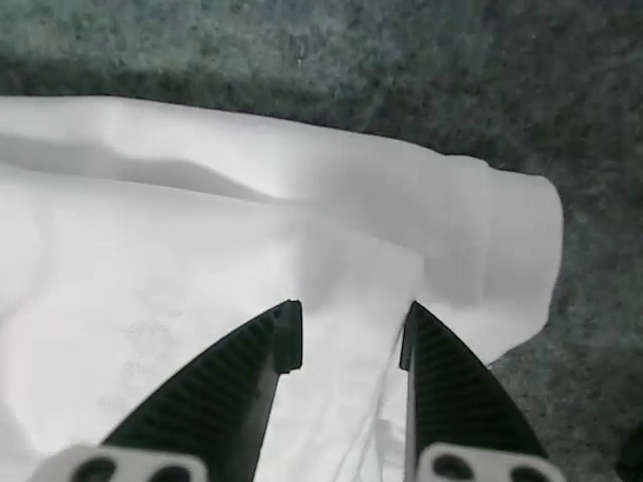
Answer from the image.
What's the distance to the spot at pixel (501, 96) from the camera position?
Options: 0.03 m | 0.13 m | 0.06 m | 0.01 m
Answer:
0.13 m
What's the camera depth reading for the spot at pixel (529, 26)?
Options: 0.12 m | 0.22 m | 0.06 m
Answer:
0.12 m
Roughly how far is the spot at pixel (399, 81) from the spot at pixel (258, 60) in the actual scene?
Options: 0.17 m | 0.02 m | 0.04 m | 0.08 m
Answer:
0.04 m
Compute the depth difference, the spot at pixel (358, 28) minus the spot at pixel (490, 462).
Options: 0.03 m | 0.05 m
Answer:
0.05 m
